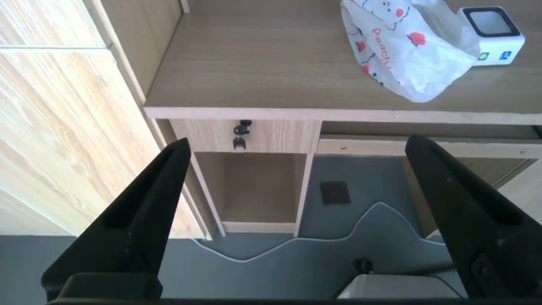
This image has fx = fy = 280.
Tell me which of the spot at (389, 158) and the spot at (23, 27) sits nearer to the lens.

the spot at (23, 27)

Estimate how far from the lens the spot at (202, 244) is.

41.7 inches

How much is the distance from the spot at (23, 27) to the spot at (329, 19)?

23.0 inches

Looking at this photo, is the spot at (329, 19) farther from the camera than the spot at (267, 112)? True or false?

true

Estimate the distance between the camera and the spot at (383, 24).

18.4 inches

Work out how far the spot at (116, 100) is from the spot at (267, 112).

10.4 inches

